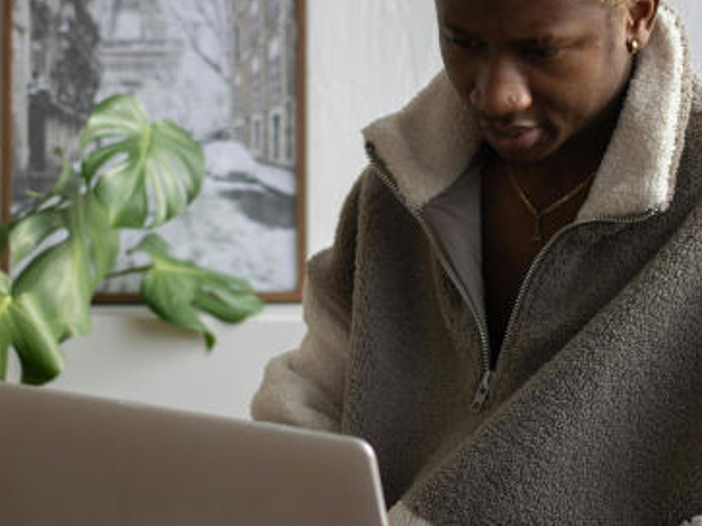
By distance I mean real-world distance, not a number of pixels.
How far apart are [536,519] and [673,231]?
0.91 ft

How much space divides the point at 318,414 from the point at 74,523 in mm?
519

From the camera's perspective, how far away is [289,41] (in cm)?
253

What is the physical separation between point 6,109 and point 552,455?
1.36 meters

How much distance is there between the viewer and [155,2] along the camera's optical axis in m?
2.52

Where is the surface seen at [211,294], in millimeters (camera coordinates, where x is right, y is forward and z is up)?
(-199, 2383, -46)

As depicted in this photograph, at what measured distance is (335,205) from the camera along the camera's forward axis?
2563mm

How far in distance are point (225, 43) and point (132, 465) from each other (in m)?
1.46

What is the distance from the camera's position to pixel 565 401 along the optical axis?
1.43 metres

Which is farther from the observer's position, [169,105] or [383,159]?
[169,105]

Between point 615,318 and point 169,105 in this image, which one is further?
point 169,105

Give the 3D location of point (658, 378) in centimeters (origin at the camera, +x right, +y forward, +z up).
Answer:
(26, 143, -10)

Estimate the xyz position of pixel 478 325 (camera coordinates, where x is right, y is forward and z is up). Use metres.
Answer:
(0.12, 1.55, -0.06)

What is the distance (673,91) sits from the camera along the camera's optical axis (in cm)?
146

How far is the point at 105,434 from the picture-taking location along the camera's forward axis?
45.3 inches

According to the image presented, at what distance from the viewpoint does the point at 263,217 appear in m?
2.54

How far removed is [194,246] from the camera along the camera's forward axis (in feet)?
8.32

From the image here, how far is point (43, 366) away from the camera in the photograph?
2.15 metres

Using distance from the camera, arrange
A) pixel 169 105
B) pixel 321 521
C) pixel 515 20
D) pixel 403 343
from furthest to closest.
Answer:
pixel 169 105 > pixel 403 343 > pixel 515 20 > pixel 321 521

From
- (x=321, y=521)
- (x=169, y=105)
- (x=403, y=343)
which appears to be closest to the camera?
(x=321, y=521)

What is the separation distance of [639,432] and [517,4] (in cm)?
38

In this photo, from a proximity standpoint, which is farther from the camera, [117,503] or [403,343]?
[403,343]

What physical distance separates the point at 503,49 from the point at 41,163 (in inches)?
49.7
